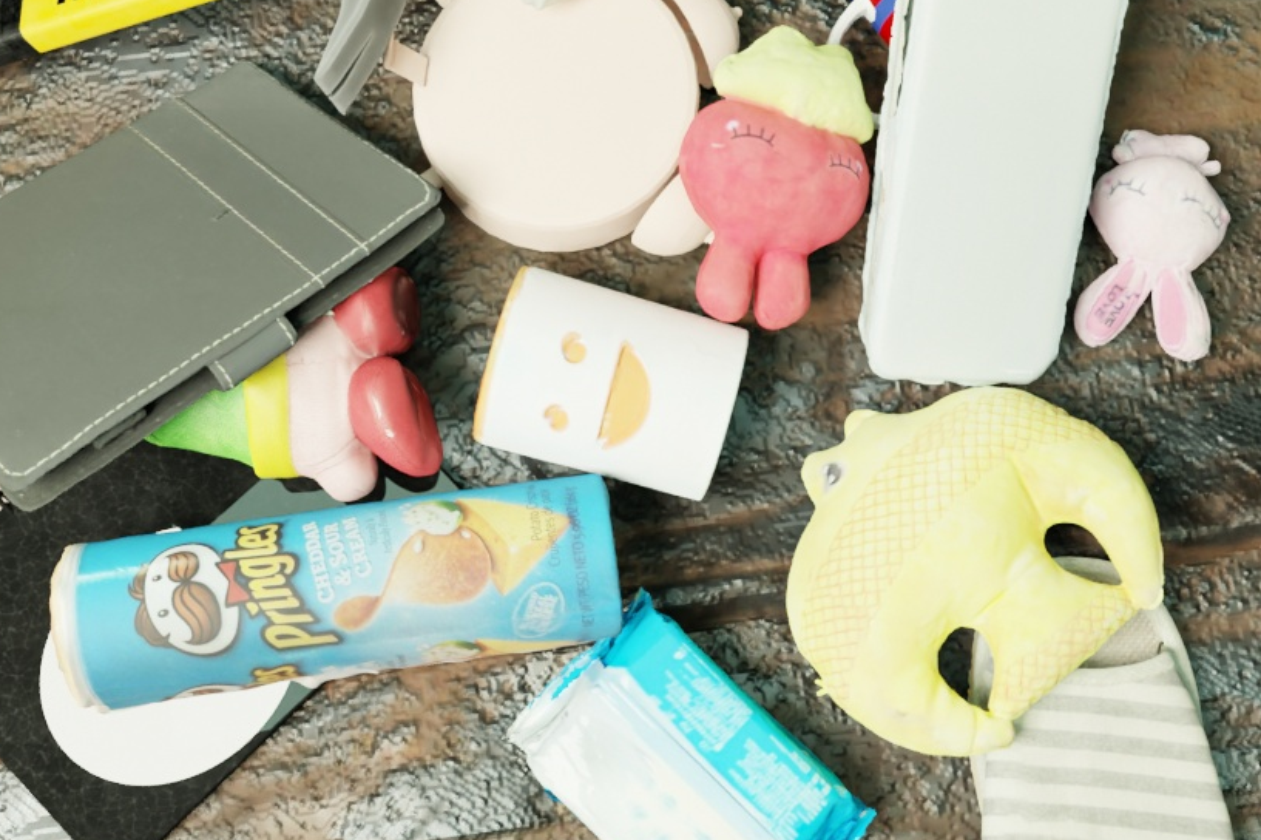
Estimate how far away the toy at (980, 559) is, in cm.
62.4
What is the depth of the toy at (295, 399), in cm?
61.2
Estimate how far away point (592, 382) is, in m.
0.591
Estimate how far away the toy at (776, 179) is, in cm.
62.7
